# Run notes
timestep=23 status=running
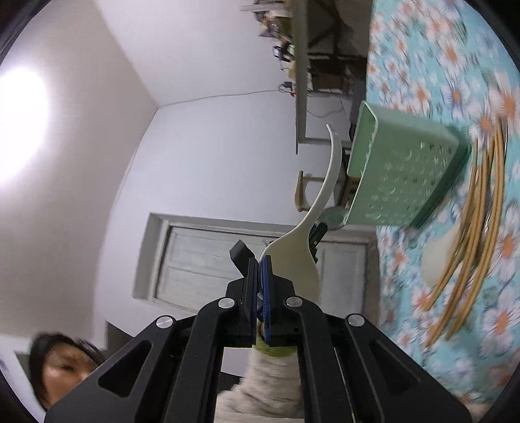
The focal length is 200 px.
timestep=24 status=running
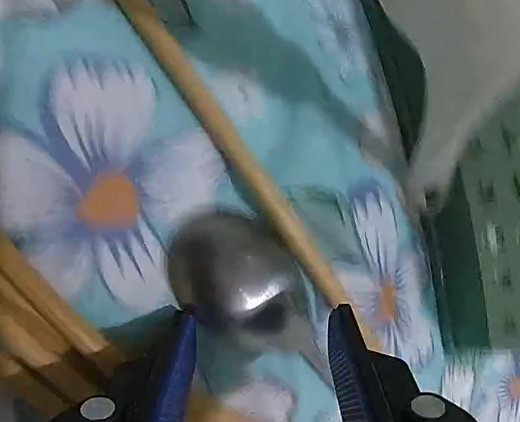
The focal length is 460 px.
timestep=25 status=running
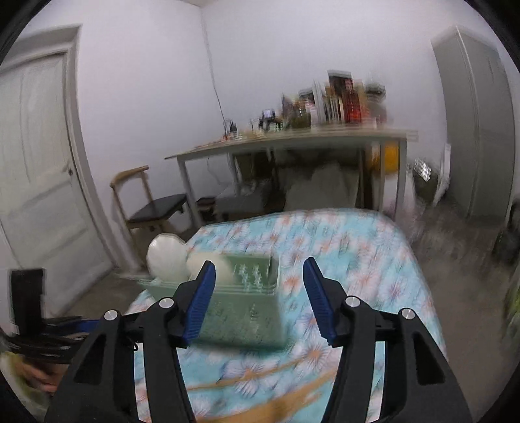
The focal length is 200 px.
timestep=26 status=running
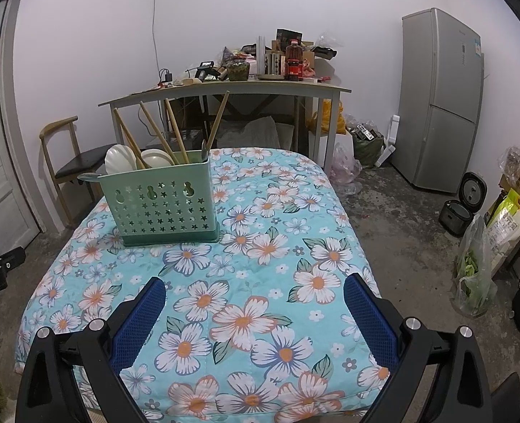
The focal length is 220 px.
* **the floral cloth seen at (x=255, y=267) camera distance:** 0.320 m
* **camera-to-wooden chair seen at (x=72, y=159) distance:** 1.088 m
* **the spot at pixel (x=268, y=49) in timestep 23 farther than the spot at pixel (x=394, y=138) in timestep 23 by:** 1.388 m
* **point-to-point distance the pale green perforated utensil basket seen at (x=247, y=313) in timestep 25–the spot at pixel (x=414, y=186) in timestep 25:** 1.743 m
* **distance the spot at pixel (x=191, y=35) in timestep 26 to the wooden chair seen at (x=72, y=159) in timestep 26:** 1.654 m
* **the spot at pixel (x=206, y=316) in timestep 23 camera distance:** 0.068 m
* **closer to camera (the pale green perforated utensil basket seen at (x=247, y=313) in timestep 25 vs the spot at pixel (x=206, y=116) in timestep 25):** the pale green perforated utensil basket seen at (x=247, y=313) in timestep 25
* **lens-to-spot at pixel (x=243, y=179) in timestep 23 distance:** 1.758 m
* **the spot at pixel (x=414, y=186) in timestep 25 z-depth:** 1.285 m
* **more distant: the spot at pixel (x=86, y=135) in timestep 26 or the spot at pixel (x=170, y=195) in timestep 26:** the spot at pixel (x=86, y=135) in timestep 26
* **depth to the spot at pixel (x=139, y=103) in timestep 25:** 1.239 m
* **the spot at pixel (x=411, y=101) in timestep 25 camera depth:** 1.282 m
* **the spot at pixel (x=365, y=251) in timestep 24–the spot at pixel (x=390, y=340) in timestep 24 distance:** 0.039 m
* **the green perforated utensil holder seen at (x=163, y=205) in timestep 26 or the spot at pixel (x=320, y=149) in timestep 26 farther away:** the spot at pixel (x=320, y=149) in timestep 26
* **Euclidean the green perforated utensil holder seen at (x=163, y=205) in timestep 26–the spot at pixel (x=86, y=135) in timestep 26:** 1.571 m
